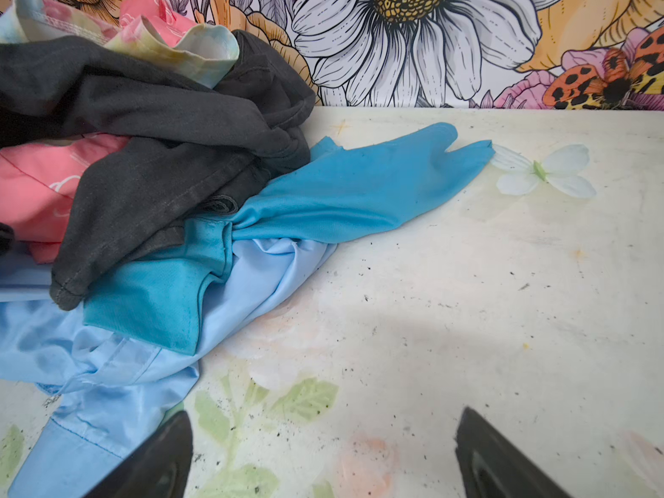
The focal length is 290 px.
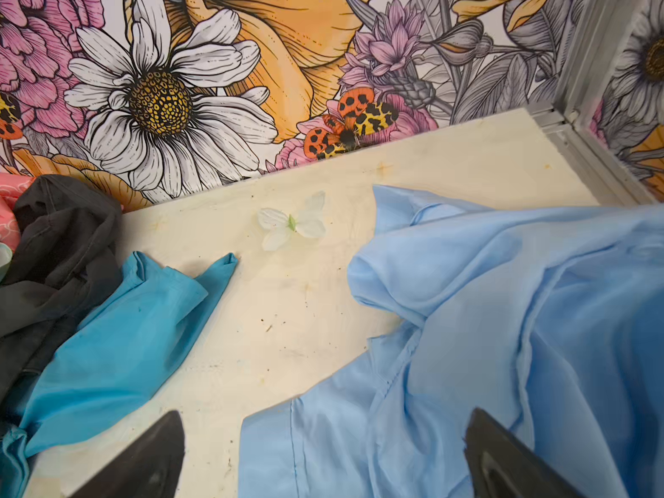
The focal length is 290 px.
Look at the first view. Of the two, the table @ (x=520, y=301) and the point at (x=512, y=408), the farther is the table @ (x=520, y=301).
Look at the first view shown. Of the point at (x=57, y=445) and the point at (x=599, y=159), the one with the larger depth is the point at (x=599, y=159).
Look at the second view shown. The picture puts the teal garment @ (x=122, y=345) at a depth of 302 millimetres.
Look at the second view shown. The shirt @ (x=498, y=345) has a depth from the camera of 147 millimetres.
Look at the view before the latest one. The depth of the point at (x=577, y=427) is 186 millimetres.
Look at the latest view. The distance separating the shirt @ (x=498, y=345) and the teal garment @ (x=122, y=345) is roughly 355 millimetres.
